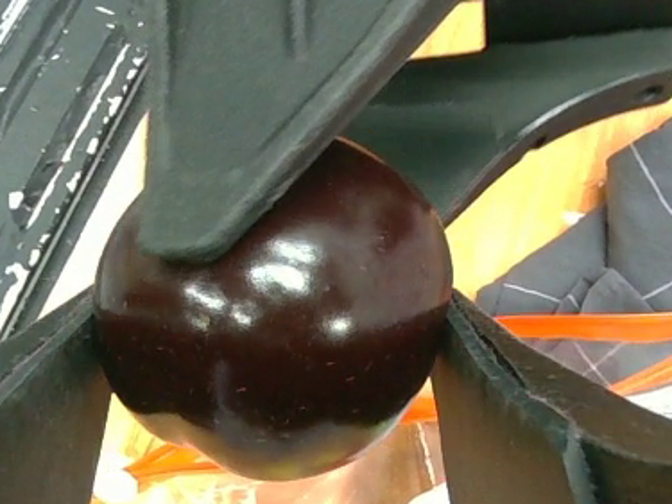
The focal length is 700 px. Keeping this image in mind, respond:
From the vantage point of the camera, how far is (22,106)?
1.036 ft

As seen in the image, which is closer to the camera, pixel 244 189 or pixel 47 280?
pixel 244 189

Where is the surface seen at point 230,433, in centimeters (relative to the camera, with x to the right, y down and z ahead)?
(-1.6, 2.8, 10.8)

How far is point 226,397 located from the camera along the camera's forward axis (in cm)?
10.4

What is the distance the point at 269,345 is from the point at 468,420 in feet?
0.106

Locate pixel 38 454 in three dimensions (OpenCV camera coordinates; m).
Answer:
(-0.033, 0.022, 0.076)

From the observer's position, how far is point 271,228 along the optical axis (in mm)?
104

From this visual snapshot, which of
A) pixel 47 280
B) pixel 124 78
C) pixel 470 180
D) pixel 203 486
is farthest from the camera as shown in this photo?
pixel 124 78

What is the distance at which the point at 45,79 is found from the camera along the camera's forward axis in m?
0.321

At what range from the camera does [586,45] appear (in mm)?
176

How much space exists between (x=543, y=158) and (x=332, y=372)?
0.308m

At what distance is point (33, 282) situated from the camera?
0.304 meters

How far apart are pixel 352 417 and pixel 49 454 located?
0.154 feet

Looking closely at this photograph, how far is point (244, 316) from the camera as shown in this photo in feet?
0.332

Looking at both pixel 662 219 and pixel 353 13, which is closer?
pixel 353 13

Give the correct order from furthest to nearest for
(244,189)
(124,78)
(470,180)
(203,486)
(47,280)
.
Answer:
(124,78), (47,280), (203,486), (470,180), (244,189)

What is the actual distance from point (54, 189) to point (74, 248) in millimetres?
29

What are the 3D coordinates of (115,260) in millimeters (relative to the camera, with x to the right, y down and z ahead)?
(-35, 1, 111)

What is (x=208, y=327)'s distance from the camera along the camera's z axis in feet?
0.334

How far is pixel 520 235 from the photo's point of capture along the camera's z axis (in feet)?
1.212

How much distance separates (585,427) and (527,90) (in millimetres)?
116

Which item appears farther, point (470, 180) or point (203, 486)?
point (203, 486)
